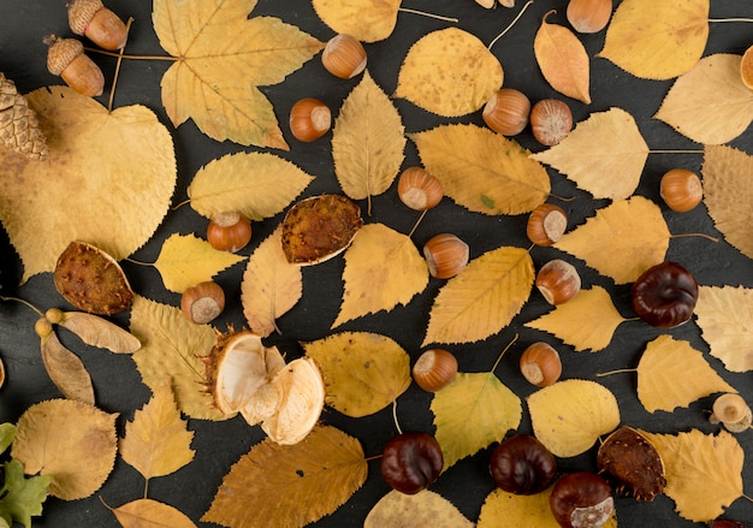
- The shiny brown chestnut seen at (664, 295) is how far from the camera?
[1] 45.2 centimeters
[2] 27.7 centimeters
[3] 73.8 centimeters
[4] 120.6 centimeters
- 1
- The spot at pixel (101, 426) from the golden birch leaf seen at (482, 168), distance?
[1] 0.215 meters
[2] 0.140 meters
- 1
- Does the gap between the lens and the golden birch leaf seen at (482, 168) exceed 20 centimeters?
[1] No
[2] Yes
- 2
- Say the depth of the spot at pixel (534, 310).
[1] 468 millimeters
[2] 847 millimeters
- 1
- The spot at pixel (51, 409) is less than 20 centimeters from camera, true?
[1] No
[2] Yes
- 1
